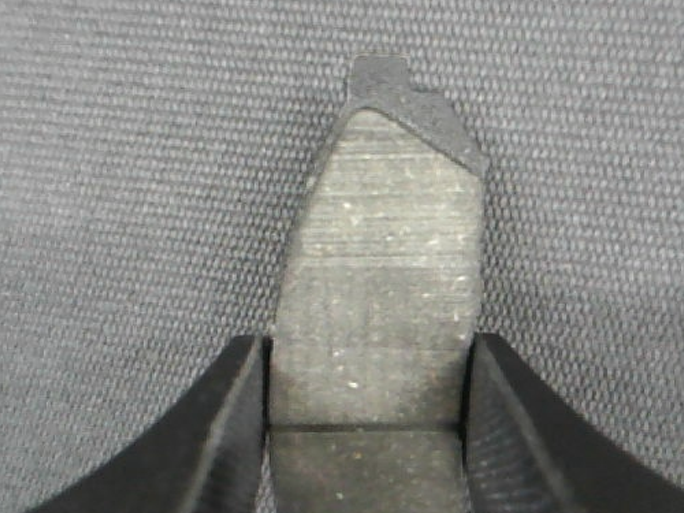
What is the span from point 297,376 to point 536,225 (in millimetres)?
59

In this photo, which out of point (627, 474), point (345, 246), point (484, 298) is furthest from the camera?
point (484, 298)

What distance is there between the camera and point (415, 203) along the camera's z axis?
0.374 ft

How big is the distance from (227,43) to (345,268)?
0.062 meters

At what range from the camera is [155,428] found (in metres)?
0.087

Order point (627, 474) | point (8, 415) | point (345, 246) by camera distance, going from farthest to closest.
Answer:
point (8, 415)
point (345, 246)
point (627, 474)

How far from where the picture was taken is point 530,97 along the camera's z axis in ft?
0.444

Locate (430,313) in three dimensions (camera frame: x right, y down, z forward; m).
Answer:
(0.015, 0.010, 0.116)

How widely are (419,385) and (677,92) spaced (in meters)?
0.077

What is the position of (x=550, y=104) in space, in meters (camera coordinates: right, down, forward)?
(0.042, -0.031, 0.135)

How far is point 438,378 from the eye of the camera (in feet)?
0.388

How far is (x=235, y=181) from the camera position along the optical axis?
0.492ft

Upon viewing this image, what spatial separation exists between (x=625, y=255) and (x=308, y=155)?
0.069m

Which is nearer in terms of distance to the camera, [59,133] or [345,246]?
[345,246]

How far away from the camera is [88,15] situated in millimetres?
149

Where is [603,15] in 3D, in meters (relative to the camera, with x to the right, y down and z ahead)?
(0.052, -0.048, 0.131)

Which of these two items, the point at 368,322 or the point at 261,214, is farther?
the point at 261,214

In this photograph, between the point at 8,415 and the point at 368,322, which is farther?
the point at 8,415

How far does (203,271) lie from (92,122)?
42 millimetres

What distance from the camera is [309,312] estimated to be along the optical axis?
0.116 metres

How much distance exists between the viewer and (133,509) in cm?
7.0

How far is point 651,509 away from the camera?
2.67 inches
